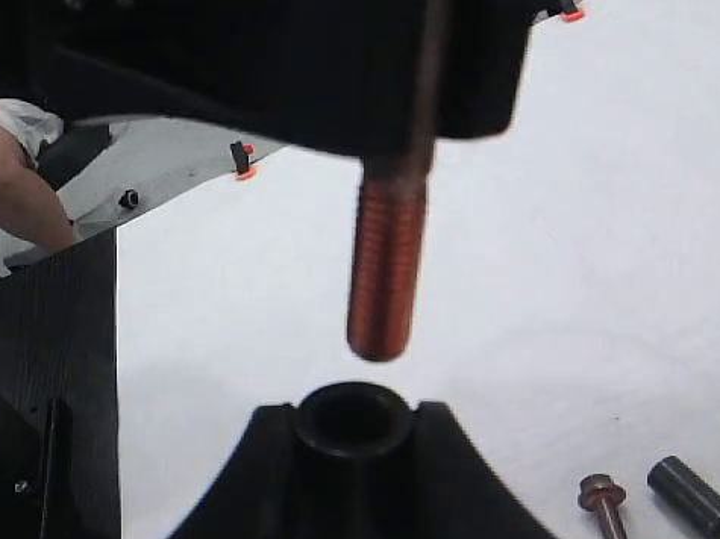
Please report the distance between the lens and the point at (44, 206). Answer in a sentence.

From the lens, the point at (44, 206) is about 153.0 cm away.

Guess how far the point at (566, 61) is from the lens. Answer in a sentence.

In camera coordinates, the point at (566, 61) has a depth of 61.9 cm.

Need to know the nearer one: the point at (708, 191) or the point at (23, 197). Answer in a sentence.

Of the point at (708, 191) and the point at (23, 197), the one in front from the camera's view is the point at (708, 191).

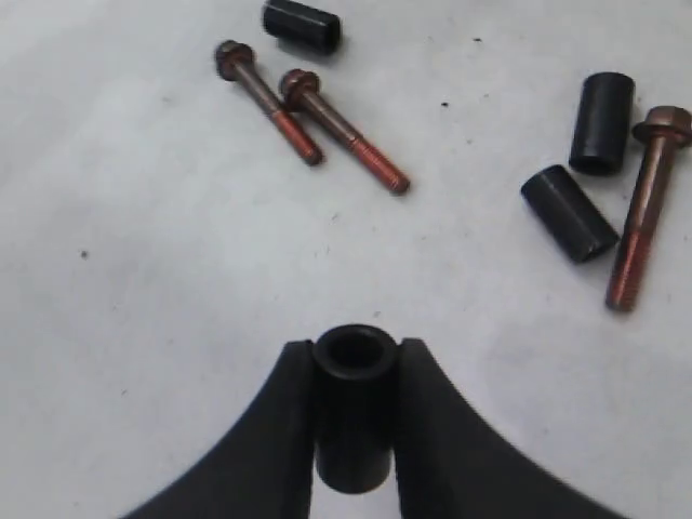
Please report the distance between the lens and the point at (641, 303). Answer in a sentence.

From the lens, the point at (641, 303) is about 18.6 cm away.

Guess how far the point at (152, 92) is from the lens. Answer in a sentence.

In camera coordinates, the point at (152, 92) has a depth of 27.3 cm.

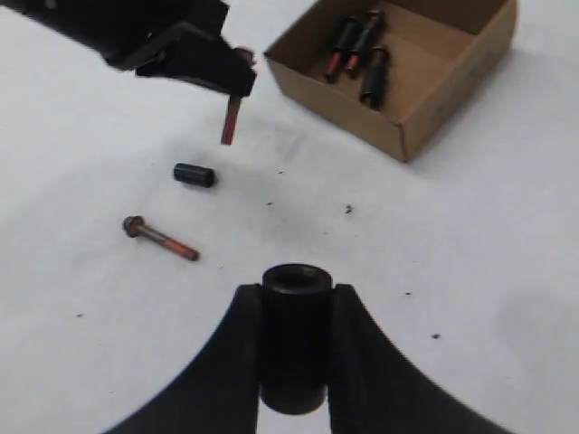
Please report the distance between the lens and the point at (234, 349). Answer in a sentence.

From the lens, the point at (234, 349) is about 8.2 cm away.

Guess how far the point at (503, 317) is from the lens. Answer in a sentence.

In camera coordinates, the point at (503, 317) has a depth of 29.2 cm.

